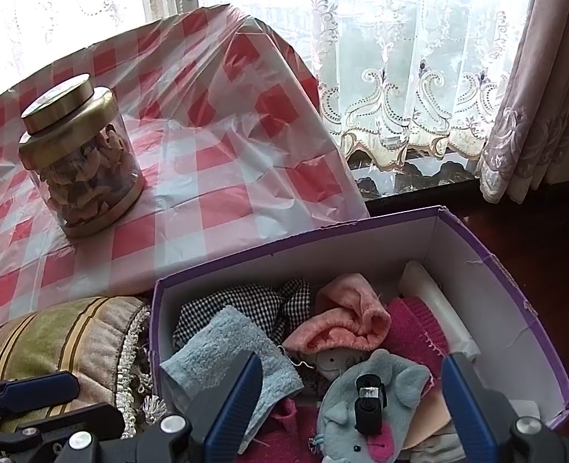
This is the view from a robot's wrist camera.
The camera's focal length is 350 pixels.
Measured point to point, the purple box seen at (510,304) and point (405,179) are 1001 millimeters apart.
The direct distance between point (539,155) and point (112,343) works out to 1218 millimeters.
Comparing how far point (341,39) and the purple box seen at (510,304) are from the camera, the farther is point (341,39).
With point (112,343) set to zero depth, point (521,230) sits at 849 millimeters.
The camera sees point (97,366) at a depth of 204 millimeters.
